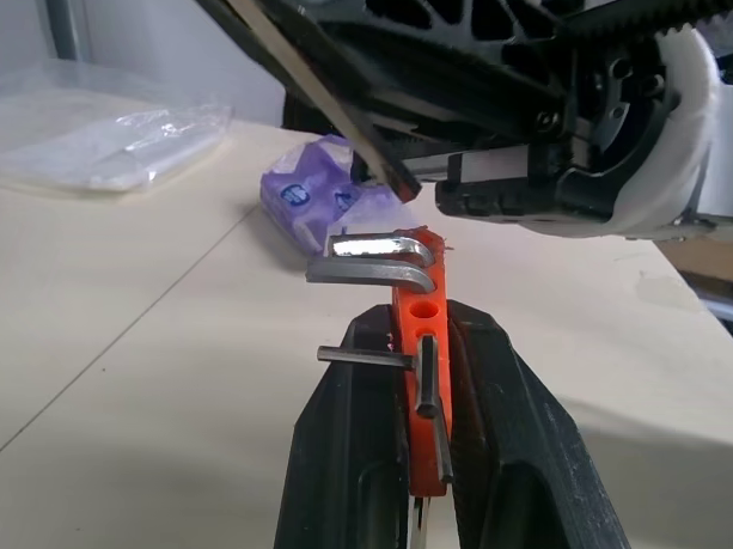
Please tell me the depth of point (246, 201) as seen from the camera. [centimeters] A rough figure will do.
It's about 43 cm away.
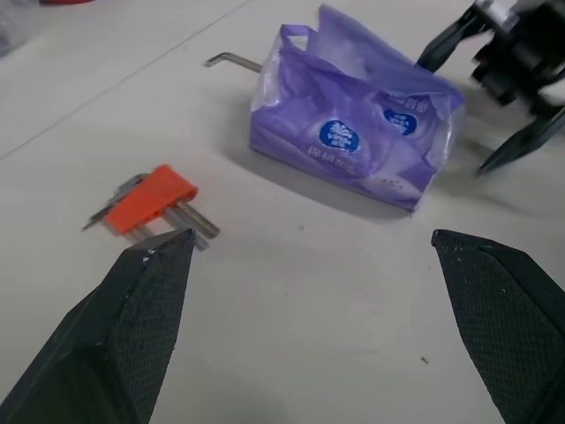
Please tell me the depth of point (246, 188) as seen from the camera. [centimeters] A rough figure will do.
It's about 23 cm away.
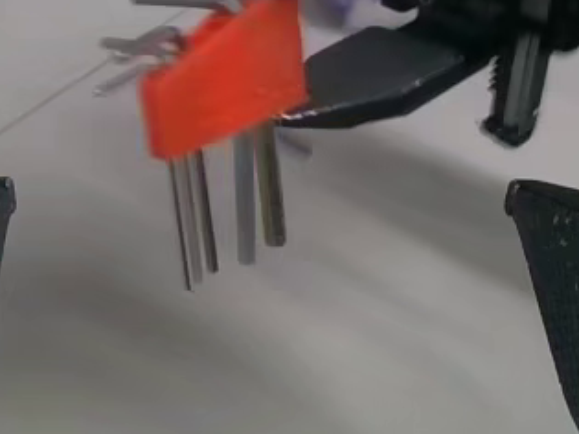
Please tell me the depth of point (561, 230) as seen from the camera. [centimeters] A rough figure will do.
It's about 9 cm away.
